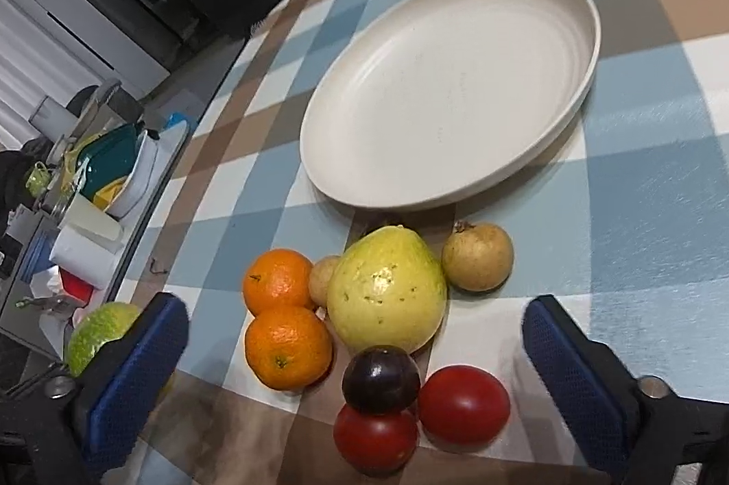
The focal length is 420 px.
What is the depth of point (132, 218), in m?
0.936
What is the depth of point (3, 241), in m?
1.212
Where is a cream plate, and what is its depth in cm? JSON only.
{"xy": [588, 80], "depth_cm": 19.6}
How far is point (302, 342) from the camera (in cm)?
21.3
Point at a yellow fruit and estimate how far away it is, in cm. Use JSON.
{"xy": [385, 297], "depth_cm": 18.5}
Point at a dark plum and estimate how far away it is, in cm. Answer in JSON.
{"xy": [380, 378], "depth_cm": 16.1}
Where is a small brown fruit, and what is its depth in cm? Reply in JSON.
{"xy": [476, 257], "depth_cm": 19.0}
